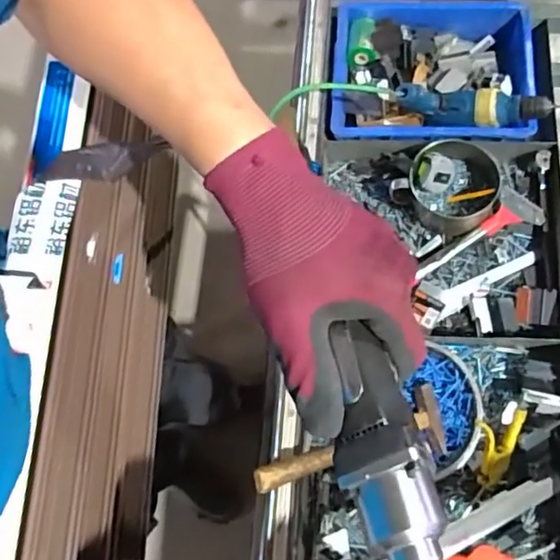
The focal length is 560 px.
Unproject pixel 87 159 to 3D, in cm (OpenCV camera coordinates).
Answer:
(-15.3, -9.9, 48.0)

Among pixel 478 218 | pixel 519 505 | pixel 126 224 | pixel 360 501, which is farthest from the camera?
pixel 478 218

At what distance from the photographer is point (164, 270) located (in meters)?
0.649

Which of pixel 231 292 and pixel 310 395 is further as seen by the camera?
pixel 231 292

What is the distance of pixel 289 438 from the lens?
72.6cm

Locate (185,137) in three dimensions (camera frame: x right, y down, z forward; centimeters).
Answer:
(-5.4, -8.4, 33.8)

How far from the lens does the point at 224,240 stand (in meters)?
1.526

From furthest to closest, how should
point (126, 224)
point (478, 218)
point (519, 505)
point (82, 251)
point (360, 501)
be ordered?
point (478, 218)
point (519, 505)
point (126, 224)
point (82, 251)
point (360, 501)

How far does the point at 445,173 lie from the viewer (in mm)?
908

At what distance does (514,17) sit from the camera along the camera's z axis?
3.064ft

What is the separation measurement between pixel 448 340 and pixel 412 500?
62.0cm

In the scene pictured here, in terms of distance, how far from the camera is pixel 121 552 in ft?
1.885

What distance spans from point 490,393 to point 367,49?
0.625 metres

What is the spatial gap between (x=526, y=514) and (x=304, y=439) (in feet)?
1.214

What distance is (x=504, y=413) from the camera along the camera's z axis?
0.872 metres

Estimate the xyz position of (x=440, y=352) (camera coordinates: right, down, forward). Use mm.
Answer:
(250, 112, 856)

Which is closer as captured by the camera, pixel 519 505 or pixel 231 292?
pixel 519 505

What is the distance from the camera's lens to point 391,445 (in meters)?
0.288

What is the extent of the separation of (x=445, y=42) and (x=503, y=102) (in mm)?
199

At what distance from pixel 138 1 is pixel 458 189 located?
2.358 feet

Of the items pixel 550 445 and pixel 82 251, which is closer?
pixel 82 251

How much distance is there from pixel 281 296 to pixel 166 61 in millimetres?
153

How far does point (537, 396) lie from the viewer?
32.28 inches
